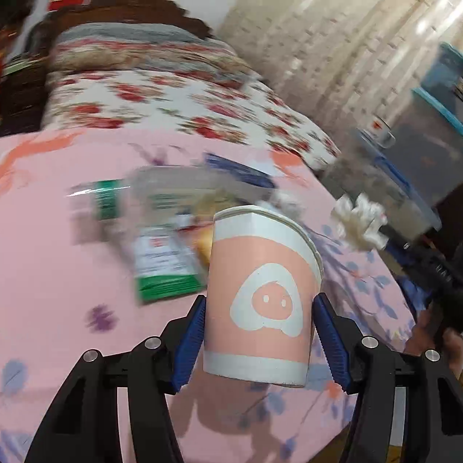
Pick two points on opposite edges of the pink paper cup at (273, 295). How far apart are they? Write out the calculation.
True size ≈ 5.5 cm
Edge pixels: (208, 289), (312, 299)
Apparent size = √((312 − 208)² + (299 − 289)²) = 104 px
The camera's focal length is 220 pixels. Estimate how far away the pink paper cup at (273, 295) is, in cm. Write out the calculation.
Depth = focal length × true size / apparent size = 220 × 5.5 / 104 = 11.6 cm
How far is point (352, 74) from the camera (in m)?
1.045
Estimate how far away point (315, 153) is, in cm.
103.3
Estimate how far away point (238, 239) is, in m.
0.112
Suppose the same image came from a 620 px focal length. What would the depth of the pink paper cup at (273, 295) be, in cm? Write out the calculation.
Depth = focal length × true size / apparent size = 620 × 5.5 / 104 = 32.8 cm
